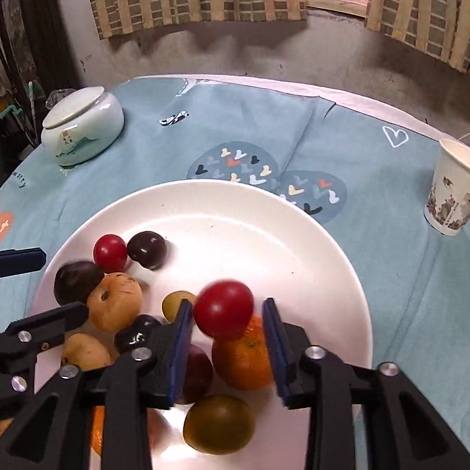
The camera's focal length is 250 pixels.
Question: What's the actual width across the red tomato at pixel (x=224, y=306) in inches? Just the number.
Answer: 1.1

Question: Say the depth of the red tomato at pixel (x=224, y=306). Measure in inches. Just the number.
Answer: 4.4

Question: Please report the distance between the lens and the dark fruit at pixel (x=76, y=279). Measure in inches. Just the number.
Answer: 6.1

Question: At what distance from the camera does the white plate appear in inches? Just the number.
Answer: 8.2

